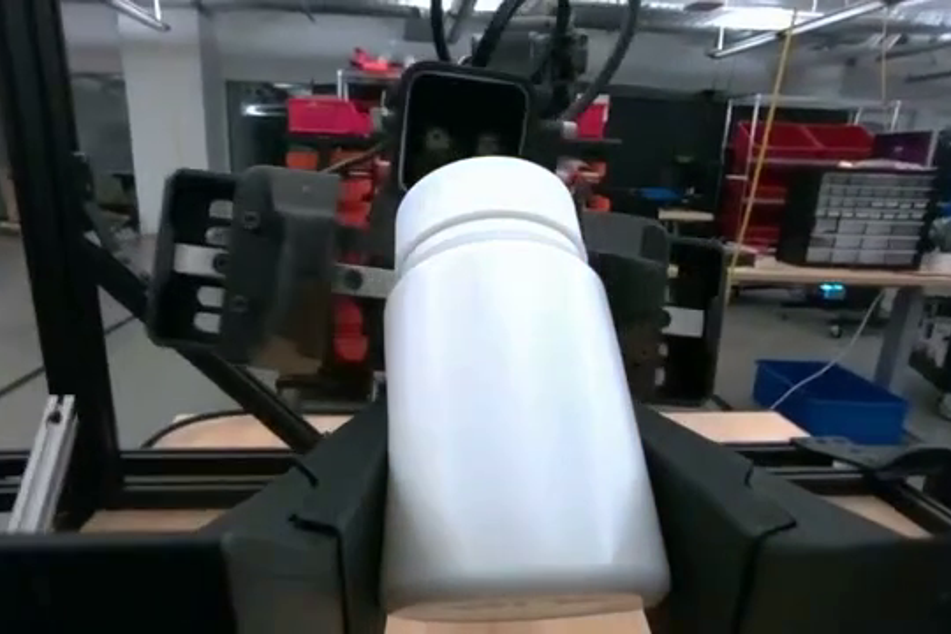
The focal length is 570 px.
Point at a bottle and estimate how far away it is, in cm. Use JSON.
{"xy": [523, 539], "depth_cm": 7.5}
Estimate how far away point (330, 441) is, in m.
0.088
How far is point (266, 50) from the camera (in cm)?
460.7
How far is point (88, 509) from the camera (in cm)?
46.6
